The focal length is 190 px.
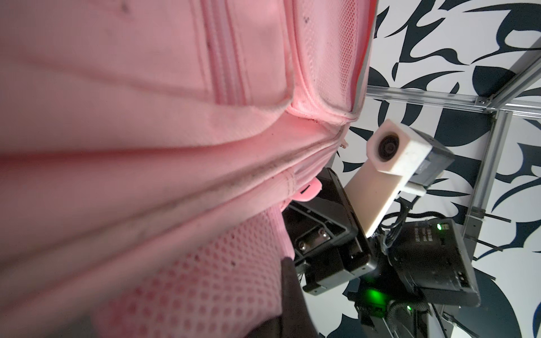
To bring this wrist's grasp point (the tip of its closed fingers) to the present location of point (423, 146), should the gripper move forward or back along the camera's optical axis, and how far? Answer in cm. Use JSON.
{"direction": "forward", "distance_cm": 3.9}

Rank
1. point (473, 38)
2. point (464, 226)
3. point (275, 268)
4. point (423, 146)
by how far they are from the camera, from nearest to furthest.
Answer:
point (275, 268) → point (423, 146) → point (473, 38) → point (464, 226)

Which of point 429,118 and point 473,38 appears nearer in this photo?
point 473,38

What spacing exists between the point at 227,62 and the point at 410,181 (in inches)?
6.26

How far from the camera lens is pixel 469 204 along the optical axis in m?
0.595

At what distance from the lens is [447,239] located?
16.5 cm

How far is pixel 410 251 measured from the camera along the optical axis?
18.0 centimetres

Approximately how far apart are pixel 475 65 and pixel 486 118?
0.202 metres

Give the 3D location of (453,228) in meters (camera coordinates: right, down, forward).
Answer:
(0.156, 0.056, 0.167)

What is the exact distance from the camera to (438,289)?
0.572ft

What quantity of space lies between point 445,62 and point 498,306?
659 millimetres

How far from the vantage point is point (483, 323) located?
1.744ft

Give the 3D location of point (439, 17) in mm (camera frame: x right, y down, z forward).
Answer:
(377, -312, 436)

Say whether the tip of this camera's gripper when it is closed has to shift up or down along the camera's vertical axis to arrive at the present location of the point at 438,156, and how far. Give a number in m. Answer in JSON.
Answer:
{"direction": "up", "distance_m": 0.055}

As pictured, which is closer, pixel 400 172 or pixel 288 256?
pixel 288 256

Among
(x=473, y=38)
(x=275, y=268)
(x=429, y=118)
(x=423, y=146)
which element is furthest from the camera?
(x=429, y=118)

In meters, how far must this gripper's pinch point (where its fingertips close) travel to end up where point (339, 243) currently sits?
0.078

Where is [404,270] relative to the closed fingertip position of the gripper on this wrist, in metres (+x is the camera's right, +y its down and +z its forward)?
(0.124, 0.048, 0.089)

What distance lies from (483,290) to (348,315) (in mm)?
401

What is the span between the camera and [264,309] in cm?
6.3

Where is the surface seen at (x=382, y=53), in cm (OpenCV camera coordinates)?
(33.0, -31.5, 59.0)

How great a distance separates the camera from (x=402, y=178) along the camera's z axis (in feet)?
0.484

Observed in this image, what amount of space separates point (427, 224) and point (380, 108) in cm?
68.6

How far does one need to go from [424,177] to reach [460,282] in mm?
90

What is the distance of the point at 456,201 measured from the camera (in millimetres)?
609

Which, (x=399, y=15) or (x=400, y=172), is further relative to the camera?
(x=399, y=15)

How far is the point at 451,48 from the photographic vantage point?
49.7 cm
